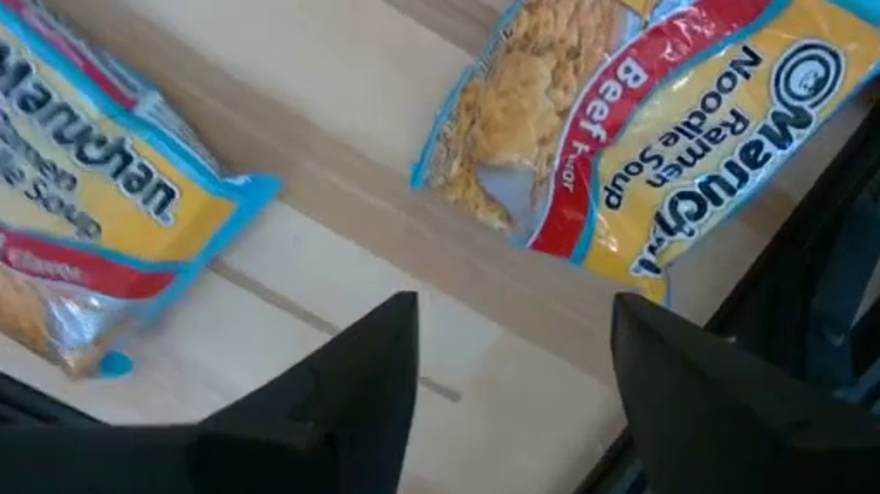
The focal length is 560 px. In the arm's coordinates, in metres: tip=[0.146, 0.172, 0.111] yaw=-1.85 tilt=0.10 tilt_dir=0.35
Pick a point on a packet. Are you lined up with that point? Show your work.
Packet: pixel (78, 209)
Going straight down, the gripper lands at: (512, 200)
Gap right in the image ≈ -0.155 m
Gap up in the image ≈ -0.002 m
Image right, in the arm's axes = (cos(yaw), sin(yaw)) = (cos(-1.85), sin(-1.85)) = (-0.276, -0.961)
Image up, in the arm's axes = (-sin(yaw), cos(yaw)) = (0.961, -0.276)
Move = gap right × image right + gap up × image up = -0.155 × (-0.276, -0.961) + (-0.002) × (0.961, -0.276) = (0.041, 0.150) m
Goal = tip + move = (0.146, 0.172) + (0.041, 0.150) = (0.187, 0.322) m
Distance to move = √(0.041² + 0.150²) = 0.156 m
Lined up (within 0.02 m)? 0.156 ≥ 0.02, so no
